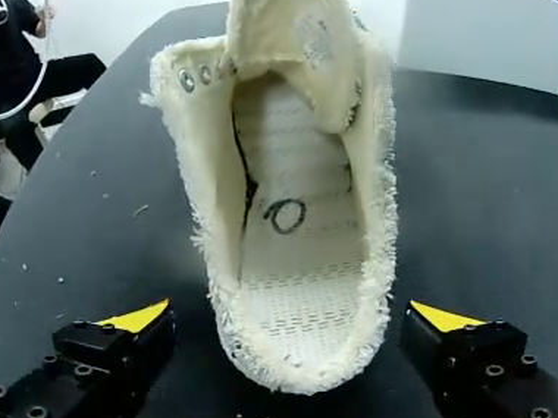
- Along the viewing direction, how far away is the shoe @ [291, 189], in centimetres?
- 18.4 centimetres.
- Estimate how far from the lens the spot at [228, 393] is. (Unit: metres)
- 0.124 metres.
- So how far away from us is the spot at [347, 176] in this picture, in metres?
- 0.187 metres.
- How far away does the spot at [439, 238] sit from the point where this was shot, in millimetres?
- 169 millimetres.
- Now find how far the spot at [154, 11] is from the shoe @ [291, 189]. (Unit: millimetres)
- 1632 millimetres.
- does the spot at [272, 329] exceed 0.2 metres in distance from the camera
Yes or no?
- No.
